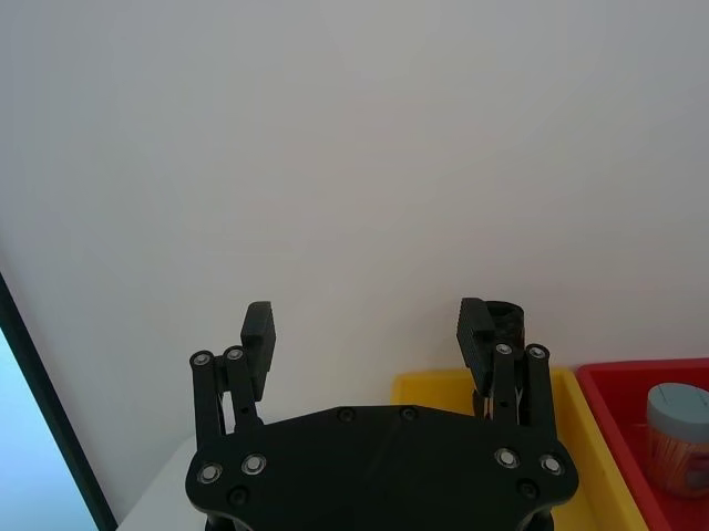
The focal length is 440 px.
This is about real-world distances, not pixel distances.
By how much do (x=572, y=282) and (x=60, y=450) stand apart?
612mm

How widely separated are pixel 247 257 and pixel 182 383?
0.172 m

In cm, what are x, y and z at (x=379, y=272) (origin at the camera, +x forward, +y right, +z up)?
(41.9, 2.5, -0.5)

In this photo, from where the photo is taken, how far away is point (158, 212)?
1.399ft

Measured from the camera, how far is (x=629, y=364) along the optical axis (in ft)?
1.370

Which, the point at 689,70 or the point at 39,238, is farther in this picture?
the point at 39,238

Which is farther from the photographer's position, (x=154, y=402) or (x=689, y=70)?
(x=154, y=402)

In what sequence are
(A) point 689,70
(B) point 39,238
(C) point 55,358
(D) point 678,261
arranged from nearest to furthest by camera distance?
(A) point 689,70
(D) point 678,261
(B) point 39,238
(C) point 55,358

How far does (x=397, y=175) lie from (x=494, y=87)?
106 mm

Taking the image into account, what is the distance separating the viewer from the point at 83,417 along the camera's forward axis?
51.8 cm

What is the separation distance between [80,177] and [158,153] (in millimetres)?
89

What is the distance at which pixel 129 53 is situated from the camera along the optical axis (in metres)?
0.378

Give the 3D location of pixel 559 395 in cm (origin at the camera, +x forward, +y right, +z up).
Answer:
(42.8, 20.4, -12.7)

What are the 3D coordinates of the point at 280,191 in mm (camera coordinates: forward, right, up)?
(405, -67, 70)

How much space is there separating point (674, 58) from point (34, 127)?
557 millimetres

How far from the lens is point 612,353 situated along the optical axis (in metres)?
0.420

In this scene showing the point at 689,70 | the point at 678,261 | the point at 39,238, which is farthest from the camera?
the point at 39,238

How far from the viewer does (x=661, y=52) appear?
0.333m

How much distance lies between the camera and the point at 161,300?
1.505ft

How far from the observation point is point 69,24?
0.376 m

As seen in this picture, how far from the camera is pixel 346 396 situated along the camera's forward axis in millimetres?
471

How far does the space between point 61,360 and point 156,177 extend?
0.260 metres

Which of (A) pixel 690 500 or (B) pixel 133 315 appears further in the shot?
(B) pixel 133 315
